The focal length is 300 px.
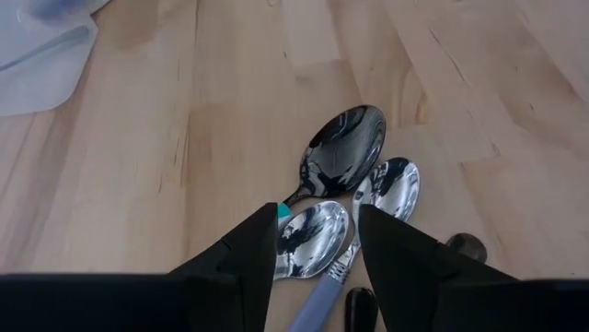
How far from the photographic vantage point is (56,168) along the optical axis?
0.240m

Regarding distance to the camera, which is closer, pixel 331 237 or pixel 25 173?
pixel 331 237

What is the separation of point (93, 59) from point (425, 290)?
1.175ft

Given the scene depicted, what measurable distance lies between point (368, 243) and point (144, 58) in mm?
285

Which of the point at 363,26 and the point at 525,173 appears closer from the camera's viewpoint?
the point at 525,173

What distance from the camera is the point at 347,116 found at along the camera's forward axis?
0.185 metres

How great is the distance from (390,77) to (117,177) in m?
0.221

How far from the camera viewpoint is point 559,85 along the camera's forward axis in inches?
7.84

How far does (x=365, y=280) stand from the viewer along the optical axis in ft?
0.537

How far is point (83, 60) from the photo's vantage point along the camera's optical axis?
0.298 metres

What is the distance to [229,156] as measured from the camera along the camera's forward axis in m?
0.217

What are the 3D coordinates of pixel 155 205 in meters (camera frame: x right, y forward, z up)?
(-0.100, 0.209, -0.025)

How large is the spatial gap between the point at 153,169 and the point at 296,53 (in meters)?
0.150

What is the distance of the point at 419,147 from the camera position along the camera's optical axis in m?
0.196

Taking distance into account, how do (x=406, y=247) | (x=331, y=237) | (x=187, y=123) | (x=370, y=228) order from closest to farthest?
(x=406, y=247)
(x=370, y=228)
(x=331, y=237)
(x=187, y=123)

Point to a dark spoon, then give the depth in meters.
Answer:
(345, 151), 0.181 meters

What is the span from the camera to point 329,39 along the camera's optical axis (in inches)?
10.06

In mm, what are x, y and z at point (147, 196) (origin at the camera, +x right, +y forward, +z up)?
(-107, 213, -20)
